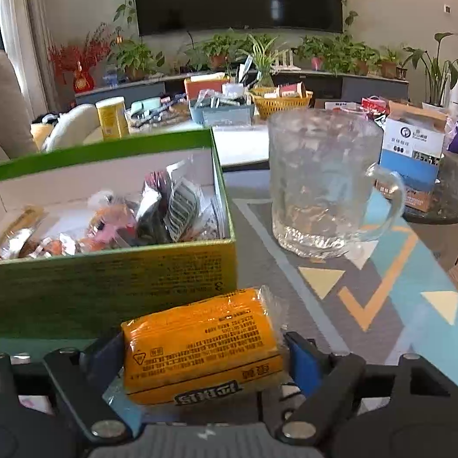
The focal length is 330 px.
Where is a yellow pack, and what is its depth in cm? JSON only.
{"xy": [221, 346], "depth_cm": 12.2}
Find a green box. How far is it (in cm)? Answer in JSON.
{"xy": [77, 297], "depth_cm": 17.8}
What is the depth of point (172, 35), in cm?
194.7
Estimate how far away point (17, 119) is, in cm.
54.6
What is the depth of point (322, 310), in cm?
20.3
